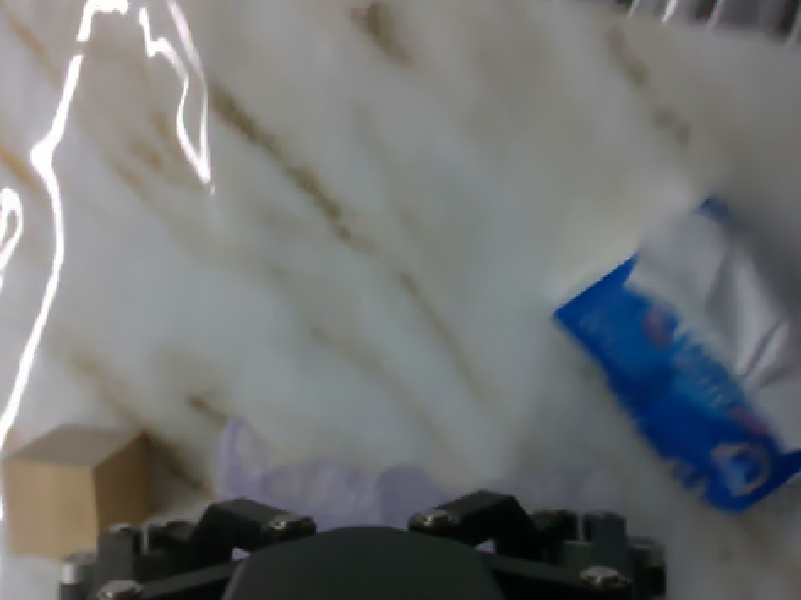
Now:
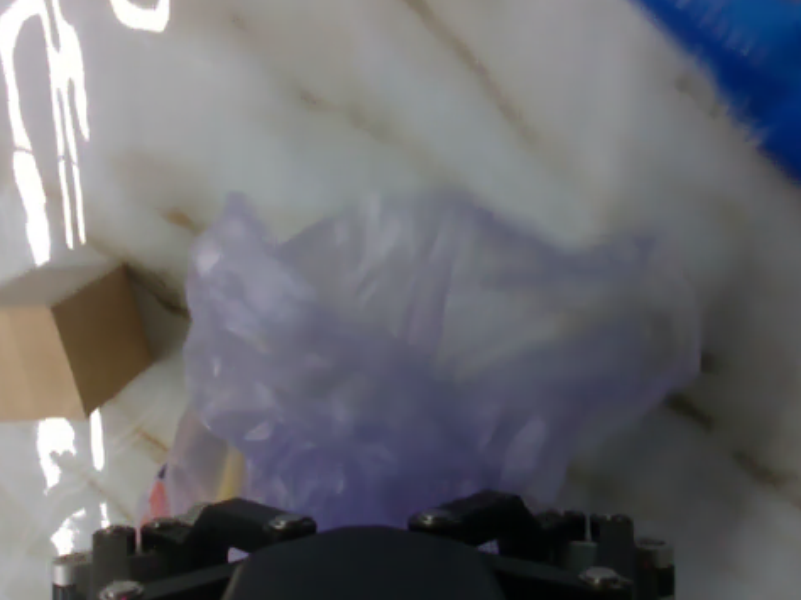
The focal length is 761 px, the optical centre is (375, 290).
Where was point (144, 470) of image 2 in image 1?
hidden
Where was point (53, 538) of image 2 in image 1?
out of view
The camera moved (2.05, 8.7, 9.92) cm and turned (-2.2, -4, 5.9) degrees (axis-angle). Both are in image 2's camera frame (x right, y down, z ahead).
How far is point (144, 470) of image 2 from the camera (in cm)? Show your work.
In image 1: hidden, so can't triangulate
Depth ≈ 38.1 cm
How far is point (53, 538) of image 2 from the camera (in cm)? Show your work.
In image 1: out of view, so can't triangulate
Depth ≈ 40.8 cm
